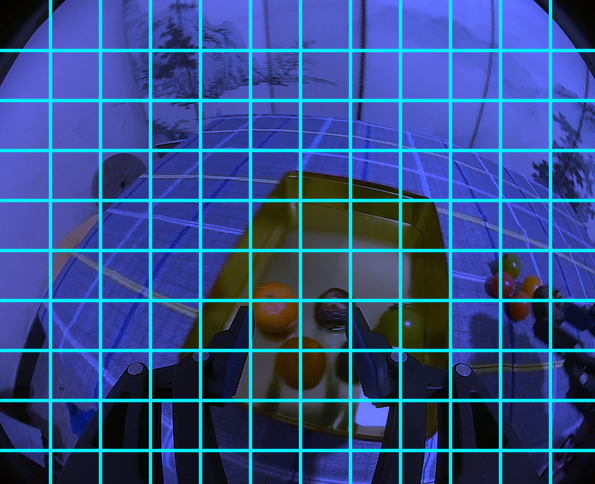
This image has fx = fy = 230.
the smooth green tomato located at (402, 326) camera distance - 151 mm
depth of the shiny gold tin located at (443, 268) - 167 mm
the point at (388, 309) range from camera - 166 mm
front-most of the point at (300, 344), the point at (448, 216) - The point at (300, 344)
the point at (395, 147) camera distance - 413 mm
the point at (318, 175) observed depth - 252 mm
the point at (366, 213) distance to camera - 269 mm
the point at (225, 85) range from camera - 944 mm
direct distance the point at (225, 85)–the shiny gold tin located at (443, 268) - 1299 mm
